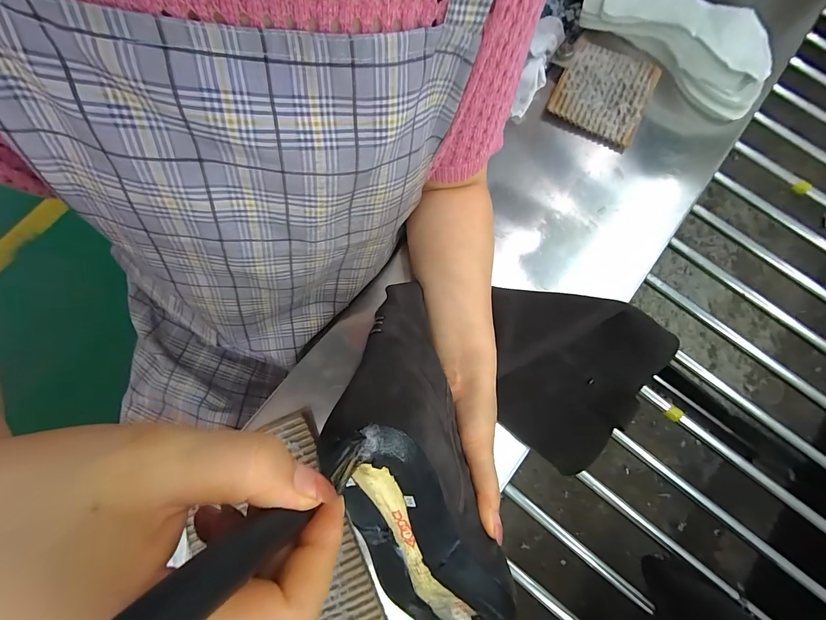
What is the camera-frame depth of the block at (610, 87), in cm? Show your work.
Edges: (629, 46), (586, 133)
Actual size parallel to the image plane ~ 12.4 cm
Apparent size = sqrt((629 - 586)**2 + (133 - 46)**2) = 97 px
Focal length ~ 360 px
Distance = focal length * actual size / apparent size = 360 * 12.4 / 97 = 46.0 cm
